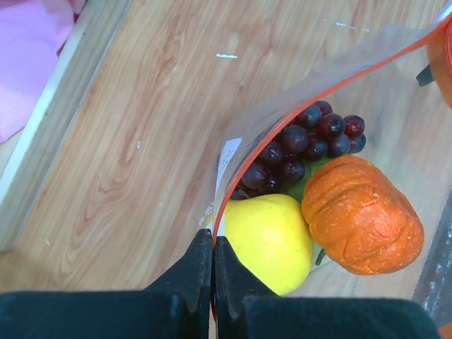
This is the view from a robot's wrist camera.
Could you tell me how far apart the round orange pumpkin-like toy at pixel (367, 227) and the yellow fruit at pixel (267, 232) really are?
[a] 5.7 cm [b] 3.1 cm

a

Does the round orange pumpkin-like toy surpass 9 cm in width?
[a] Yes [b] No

b

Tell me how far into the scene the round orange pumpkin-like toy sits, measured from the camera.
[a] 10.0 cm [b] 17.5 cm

b

